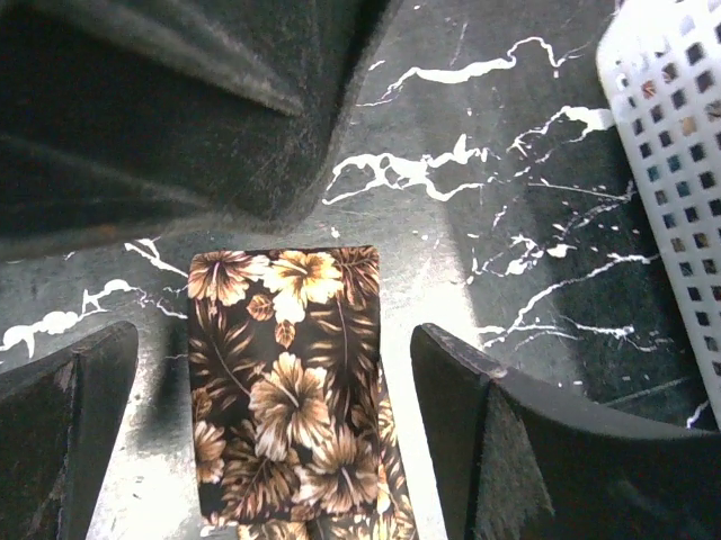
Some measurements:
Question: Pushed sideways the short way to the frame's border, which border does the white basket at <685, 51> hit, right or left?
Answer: Right.

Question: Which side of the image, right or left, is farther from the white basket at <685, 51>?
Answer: Left.

